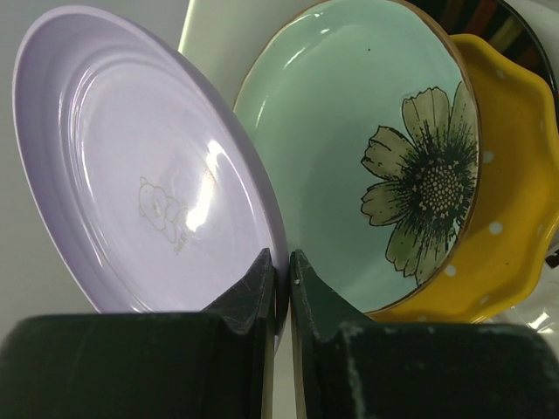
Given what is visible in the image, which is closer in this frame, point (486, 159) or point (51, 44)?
point (51, 44)

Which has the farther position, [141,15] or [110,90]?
[141,15]

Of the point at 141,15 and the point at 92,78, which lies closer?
the point at 92,78

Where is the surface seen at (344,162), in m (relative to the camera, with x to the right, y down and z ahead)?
(0.036, -0.033, 0.215)

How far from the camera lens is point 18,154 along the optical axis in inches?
13.19

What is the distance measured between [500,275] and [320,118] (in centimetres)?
14.1

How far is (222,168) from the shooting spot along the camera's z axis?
154 millimetres

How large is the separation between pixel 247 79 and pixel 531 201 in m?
0.208

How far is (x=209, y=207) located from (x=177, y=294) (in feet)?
0.236

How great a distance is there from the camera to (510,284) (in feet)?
0.597

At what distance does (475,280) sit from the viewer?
19.6 cm

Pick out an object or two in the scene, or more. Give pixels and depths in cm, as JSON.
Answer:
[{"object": "lavender plate", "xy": [132, 175], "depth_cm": 19.3}, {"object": "pale green flower plate", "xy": [349, 148], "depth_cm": 21.2}, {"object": "yellow plate", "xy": [511, 219], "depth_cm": 18.5}]

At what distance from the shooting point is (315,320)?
2.97 inches

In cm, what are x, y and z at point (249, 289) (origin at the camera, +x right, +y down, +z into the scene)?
(-1.1, 2.1, 9.9)

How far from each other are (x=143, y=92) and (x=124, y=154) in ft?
0.141

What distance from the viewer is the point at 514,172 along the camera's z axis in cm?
18.3

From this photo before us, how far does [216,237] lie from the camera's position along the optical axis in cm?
17.3

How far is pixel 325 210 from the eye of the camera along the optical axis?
228 mm
